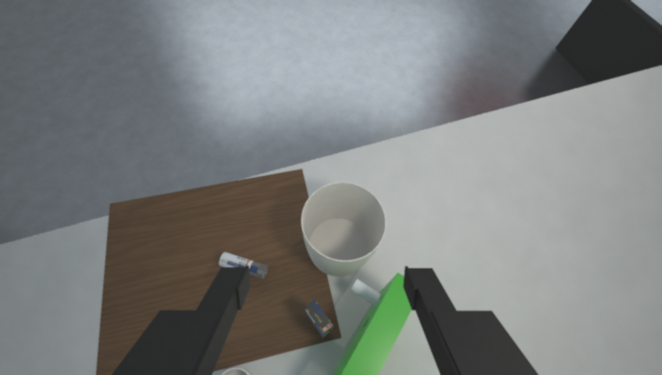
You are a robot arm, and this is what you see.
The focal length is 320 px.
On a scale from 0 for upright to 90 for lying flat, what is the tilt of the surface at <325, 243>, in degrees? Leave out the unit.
90
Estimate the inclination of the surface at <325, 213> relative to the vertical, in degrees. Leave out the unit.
6
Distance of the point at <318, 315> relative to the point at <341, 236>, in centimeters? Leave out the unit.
15
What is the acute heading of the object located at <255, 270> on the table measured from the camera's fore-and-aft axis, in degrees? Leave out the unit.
78
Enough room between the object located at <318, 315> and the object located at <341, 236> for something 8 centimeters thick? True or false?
false
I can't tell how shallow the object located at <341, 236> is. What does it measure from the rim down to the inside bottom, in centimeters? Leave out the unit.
11
